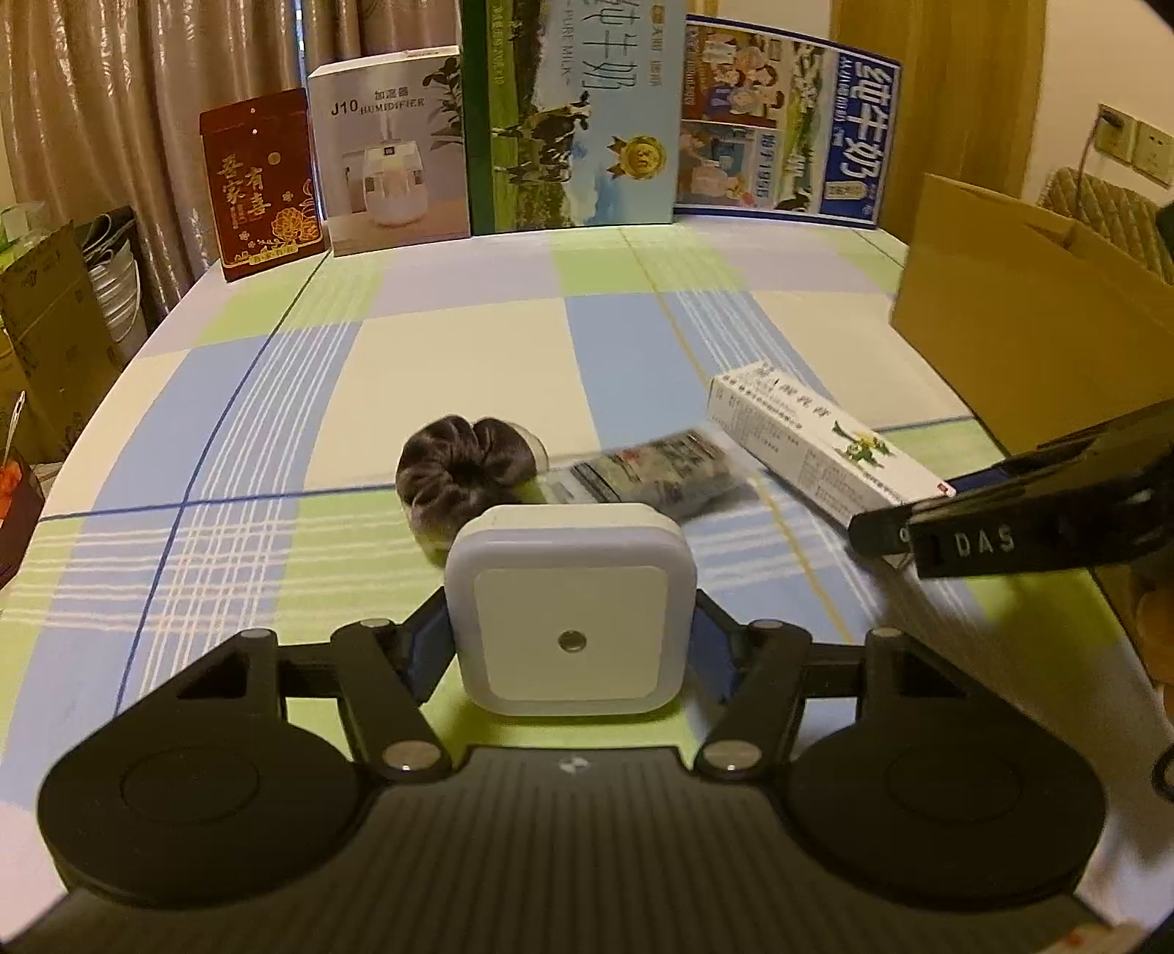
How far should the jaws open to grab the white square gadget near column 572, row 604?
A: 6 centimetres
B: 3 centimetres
A
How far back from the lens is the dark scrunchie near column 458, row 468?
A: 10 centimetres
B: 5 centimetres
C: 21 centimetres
C
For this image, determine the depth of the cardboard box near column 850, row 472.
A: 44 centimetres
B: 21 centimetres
B
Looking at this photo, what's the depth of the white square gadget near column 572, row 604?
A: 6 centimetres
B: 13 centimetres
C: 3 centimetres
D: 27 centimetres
B
